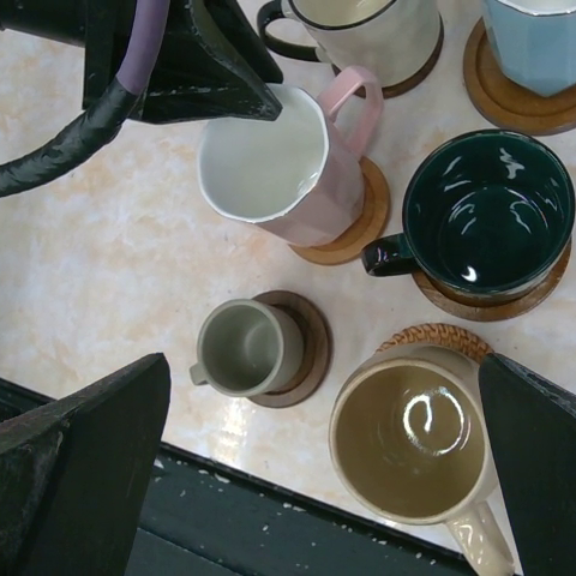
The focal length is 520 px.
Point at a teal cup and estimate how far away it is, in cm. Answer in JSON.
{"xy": [487, 215], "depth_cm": 34.3}
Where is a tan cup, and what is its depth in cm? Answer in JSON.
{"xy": [409, 435], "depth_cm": 34.7}
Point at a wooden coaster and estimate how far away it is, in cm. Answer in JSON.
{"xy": [526, 113], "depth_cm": 35.5}
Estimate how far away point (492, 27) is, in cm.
29.5
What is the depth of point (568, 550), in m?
0.094
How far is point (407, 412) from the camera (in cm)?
35.0
